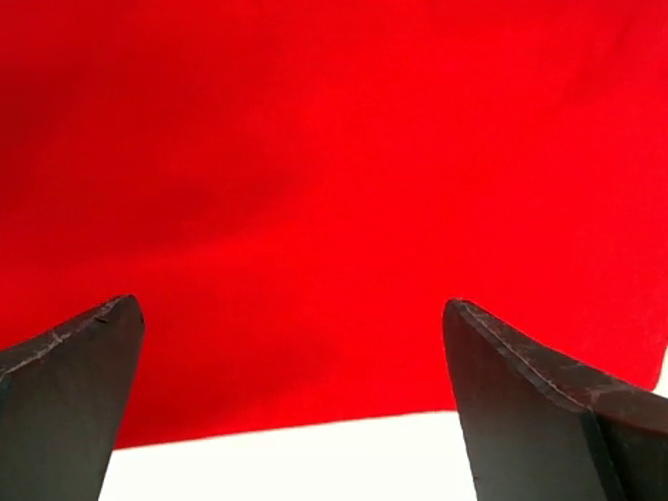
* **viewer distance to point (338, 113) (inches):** 9.0
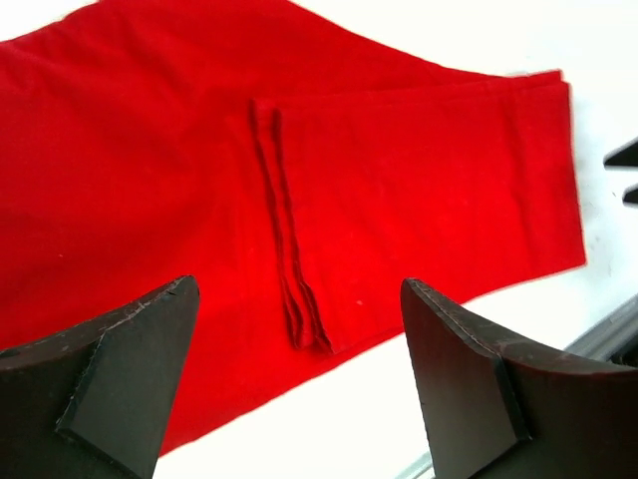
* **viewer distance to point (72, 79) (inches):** 8.3
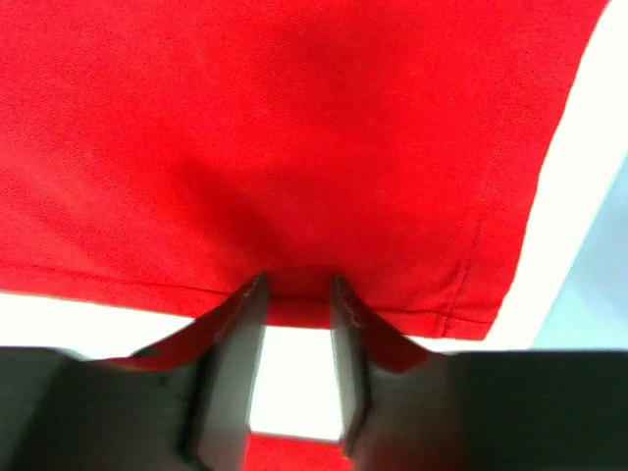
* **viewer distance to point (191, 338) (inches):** 3.4
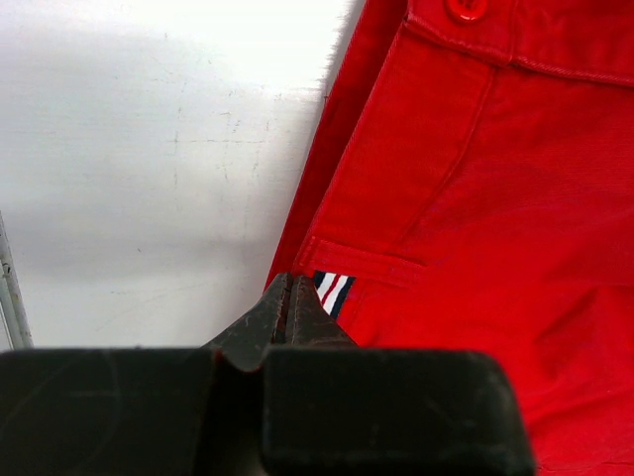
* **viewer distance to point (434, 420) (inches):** 1.2
